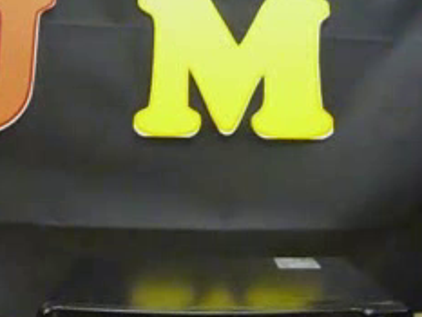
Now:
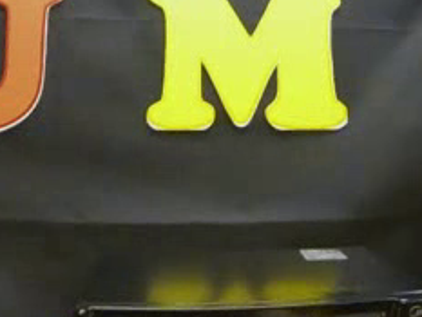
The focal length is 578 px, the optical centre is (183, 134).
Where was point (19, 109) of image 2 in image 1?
[8, 113]
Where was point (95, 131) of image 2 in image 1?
[82, 136]
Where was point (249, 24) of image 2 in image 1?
[237, 33]
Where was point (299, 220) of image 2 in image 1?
[284, 228]
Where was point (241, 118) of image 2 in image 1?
[227, 126]
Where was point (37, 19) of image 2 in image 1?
[28, 24]
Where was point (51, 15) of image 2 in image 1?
[42, 21]
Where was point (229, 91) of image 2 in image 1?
[215, 99]
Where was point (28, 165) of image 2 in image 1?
[16, 168]
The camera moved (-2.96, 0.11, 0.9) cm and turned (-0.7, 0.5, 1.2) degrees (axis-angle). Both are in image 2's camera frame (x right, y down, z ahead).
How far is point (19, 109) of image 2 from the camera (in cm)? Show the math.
Match in image 1: (8, 113)
Lens distortion: too large to triangulate
Depth ≈ 87.3 cm
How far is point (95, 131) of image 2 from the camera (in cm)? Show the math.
Match in image 1: (82, 136)
Lens distortion: small
Corrected for the turn = (82, 136) rotated by (0.7, -0.5, -1.2) degrees = (77, 131)
Parallax in x = 77 - 95 = -18 px
Pixels from centre = 77 - 183 = -106 px
Depth = (focal length · move right - pixels from centre · move ahead) / parallax = (578 · (-2.96) - (-106) · 0.9) / (-18) = (-1710.88 - (-95.4)) / (-18) = -1615.48 / (-18) = 89.7 cm
